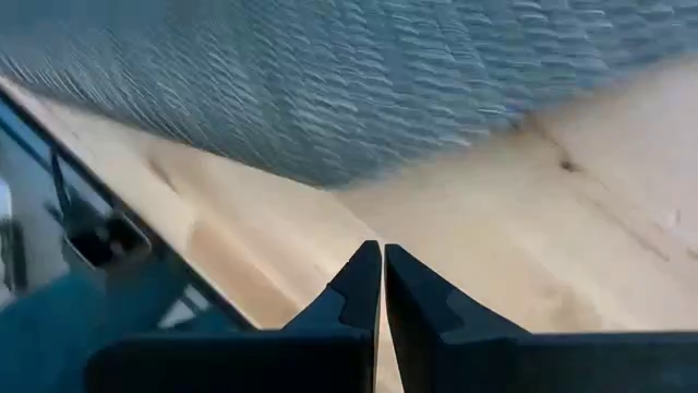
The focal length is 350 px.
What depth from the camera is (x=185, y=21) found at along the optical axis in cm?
20.3

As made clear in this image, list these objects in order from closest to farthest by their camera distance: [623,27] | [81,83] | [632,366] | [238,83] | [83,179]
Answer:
1. [632,366]
2. [623,27]
3. [238,83]
4. [81,83]
5. [83,179]

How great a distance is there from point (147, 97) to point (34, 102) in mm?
151

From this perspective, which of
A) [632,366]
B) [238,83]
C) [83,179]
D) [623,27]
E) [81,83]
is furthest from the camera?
[83,179]

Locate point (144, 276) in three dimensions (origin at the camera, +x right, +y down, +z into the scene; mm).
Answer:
(-167, 64, 286)

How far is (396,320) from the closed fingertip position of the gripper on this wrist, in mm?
25

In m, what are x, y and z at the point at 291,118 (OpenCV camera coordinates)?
(-0.031, -0.044, 0.193)

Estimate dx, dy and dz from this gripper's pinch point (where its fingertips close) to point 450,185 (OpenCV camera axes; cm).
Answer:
(3.8, -2.5, 5.9)

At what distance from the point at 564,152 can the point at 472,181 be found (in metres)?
0.04

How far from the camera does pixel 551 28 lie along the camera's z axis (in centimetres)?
13.1

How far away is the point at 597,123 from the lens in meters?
0.14

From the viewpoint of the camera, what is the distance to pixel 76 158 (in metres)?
0.30

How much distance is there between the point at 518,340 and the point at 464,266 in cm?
14.9

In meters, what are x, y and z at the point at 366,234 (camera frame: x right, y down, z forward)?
(0.010, 0.020, 0.199)

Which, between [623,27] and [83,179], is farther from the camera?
[83,179]

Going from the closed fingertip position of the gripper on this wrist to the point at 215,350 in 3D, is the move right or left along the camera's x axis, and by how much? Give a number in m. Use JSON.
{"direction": "left", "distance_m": 0.024}

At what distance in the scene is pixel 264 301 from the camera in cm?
25.9

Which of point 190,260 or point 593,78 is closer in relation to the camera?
point 593,78

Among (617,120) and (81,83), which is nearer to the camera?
(617,120)

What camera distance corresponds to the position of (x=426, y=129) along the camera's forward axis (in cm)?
16.4

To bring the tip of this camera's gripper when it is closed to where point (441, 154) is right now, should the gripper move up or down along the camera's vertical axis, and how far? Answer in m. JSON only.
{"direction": "up", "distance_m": 0.039}

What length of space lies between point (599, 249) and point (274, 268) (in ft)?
0.61

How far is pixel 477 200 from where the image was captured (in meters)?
0.17

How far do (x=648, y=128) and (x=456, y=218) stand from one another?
0.08 m

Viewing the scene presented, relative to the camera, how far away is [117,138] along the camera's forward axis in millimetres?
270

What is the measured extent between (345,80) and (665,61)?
4.85 inches

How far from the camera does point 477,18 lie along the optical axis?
5.51 inches
